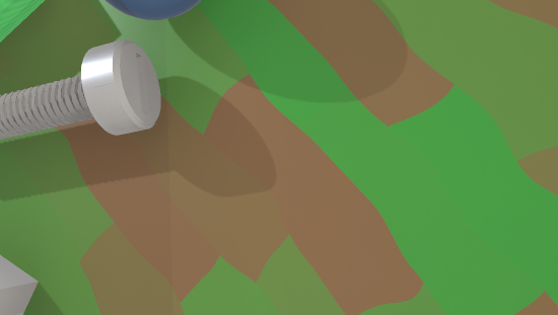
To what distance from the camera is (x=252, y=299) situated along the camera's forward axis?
0.187m

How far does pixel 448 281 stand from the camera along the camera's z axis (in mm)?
173

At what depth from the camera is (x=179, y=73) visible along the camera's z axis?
8.08 inches

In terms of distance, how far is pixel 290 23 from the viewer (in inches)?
7.75

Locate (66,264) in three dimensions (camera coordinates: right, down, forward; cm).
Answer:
(-10.0, 5.1, 20.6)

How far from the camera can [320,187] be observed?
18.6cm

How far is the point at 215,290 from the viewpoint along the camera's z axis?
19.0cm

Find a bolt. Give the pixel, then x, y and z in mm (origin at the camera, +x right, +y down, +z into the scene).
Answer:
(107,89), at (-66, -26, 170)

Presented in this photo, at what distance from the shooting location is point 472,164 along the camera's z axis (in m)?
0.176

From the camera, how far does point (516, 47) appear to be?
177mm

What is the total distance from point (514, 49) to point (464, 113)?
29mm

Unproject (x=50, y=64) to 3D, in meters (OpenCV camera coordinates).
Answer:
(-0.115, -0.047, 0.221)

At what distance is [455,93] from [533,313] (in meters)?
0.083
